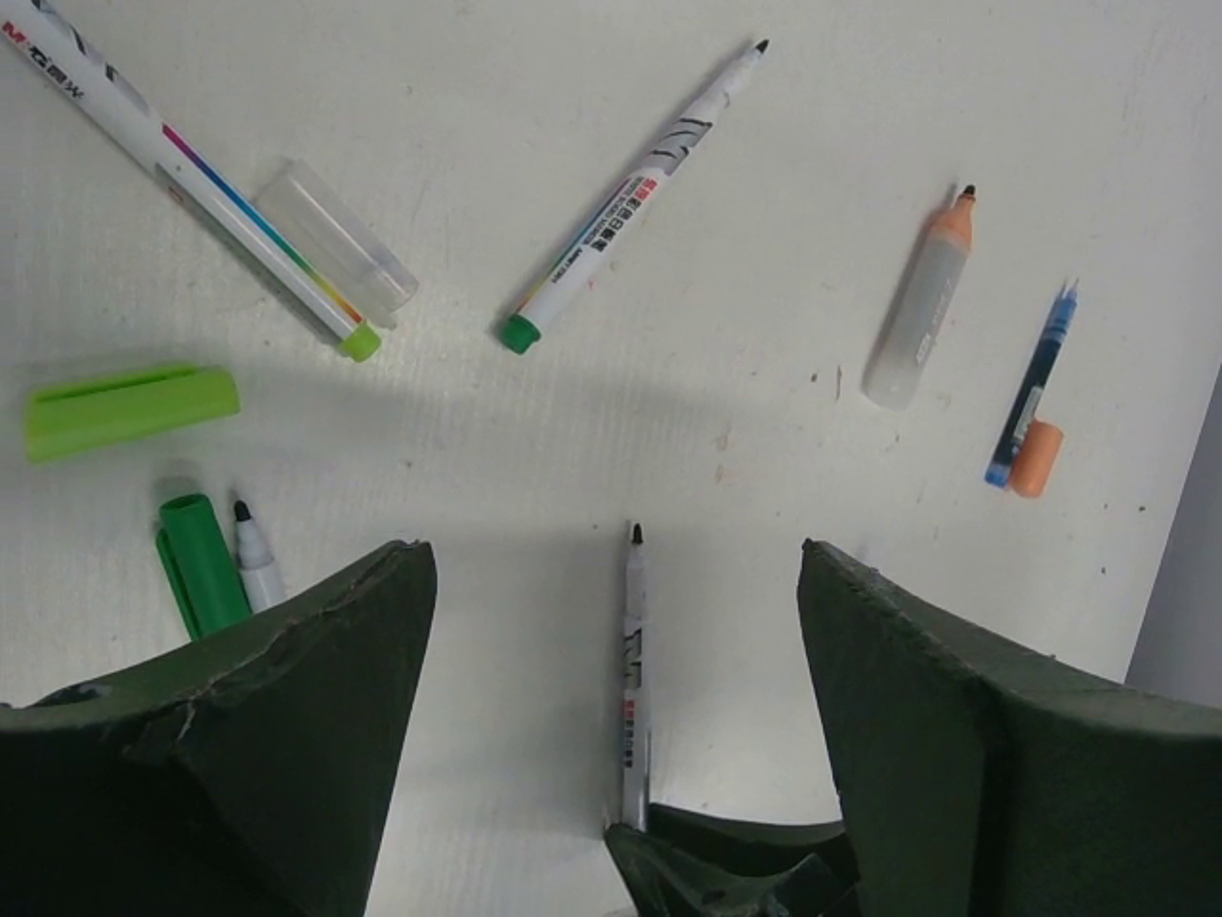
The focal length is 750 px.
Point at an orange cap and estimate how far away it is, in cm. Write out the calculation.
Position in the image: (1041, 447)
Edges: (1023, 495), (1049, 425)
Size in pixels = √((1049 − 1023)² + (495 − 425)²) = 75 px
Physical size ≈ 4.1 cm
Distance = focal length × physical size ÷ size in pixels = 750 × 4.1 ÷ 75 = 41.0 cm
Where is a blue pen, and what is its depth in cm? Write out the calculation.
Position in the image: (1066, 304)
Edges: (994, 483), (1073, 284)
Size in pixels = √((1073 − 994)² + (483 − 284)²) = 214 px
Physical size ≈ 11.9 cm
Distance = focal length × physical size ÷ size in pixels = 750 × 11.9 ÷ 214 = 41.7 cm
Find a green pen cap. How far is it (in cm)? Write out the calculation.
Position in the image: (193, 549)
Edges: (167, 576), (230, 553)
Size in pixels = √((230 − 167)² + (576 − 553)²) = 67 px
Physical size ≈ 1.5 cm
Distance = focal length × physical size ÷ size in pixels = 750 × 1.5 ÷ 67 = 16.8 cm
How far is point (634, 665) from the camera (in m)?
0.282
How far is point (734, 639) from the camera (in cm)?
31.3
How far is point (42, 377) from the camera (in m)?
0.157
